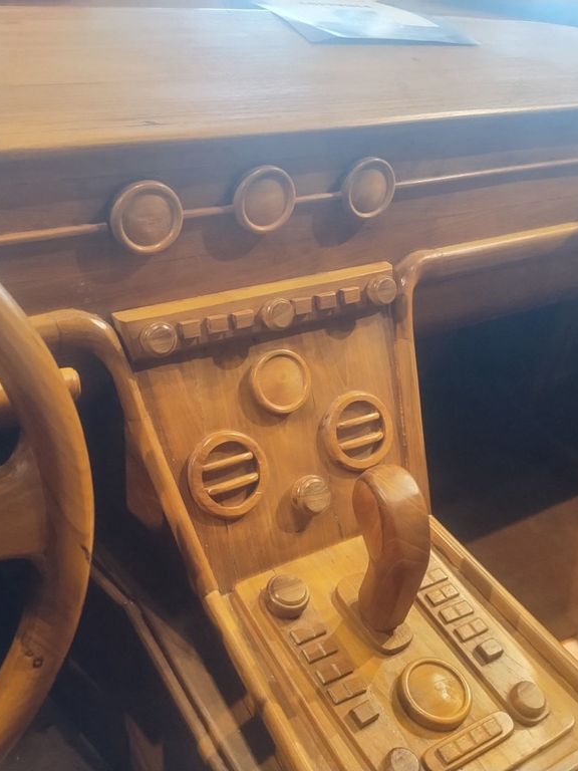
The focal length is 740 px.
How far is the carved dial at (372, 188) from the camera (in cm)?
62.9
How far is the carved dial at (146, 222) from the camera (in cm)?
53.5
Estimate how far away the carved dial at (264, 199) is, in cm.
58.0
